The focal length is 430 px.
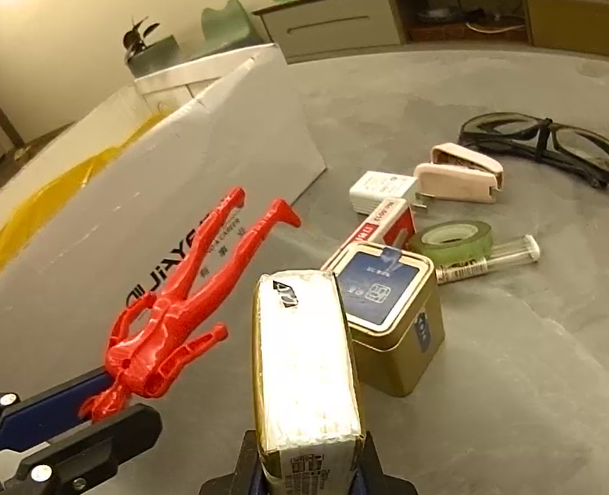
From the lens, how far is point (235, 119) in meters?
0.283

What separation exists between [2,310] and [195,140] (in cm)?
15.3

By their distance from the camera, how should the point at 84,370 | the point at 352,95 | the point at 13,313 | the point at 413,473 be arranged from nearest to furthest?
1. the point at 413,473
2. the point at 13,313
3. the point at 84,370
4. the point at 352,95

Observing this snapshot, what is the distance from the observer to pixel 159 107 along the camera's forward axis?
17.46 inches

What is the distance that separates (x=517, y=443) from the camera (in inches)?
6.09

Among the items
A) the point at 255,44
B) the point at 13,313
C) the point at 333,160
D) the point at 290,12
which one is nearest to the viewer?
the point at 13,313

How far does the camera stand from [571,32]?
1.083 meters

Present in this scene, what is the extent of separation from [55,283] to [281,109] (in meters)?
0.202

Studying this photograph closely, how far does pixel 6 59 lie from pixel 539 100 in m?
4.930

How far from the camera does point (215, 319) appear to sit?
276 mm

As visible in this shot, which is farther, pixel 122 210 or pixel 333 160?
pixel 333 160

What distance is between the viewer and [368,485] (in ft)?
0.269

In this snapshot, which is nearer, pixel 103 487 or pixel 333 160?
pixel 103 487

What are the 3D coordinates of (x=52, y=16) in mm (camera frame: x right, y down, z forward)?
(-2006, -2027, 2705)

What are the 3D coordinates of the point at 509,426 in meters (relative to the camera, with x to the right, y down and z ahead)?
(0.092, 0.076, 0.162)

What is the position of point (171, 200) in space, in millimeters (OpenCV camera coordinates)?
(-81, -31, 255)

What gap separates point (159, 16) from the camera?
7.687 ft

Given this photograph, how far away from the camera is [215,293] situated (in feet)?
0.563

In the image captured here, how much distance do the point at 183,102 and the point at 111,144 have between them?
0.308ft

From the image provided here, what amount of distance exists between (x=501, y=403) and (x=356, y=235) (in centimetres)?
11.5

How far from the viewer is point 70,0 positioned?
2501 mm

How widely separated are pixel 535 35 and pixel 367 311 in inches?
57.94

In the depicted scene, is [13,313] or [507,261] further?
[507,261]
